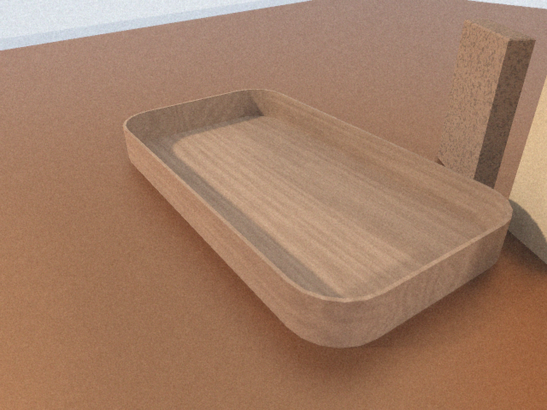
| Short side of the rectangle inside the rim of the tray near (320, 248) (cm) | 12.5 |
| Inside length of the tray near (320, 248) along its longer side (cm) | 23.4 |
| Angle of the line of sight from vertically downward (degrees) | 58 |
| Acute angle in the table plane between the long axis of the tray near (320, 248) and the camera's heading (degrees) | 34 |
